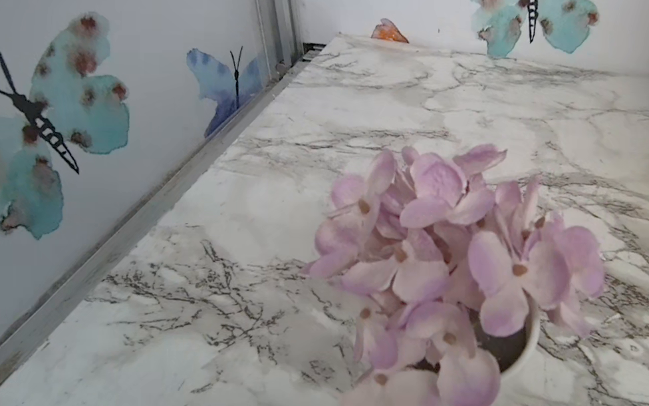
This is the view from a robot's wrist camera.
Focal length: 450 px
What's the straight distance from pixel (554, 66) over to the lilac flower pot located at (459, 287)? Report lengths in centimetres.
~39.6 centimetres

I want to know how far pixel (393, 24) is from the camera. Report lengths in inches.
Roughly 19.0 inches.

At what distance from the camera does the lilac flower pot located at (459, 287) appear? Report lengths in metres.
It's 0.123 metres away.

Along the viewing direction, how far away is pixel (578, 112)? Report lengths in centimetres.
It's 36.1 centimetres away.

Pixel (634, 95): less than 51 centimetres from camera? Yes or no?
yes

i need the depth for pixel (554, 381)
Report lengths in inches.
Roughly 7.9 inches from the viewpoint.

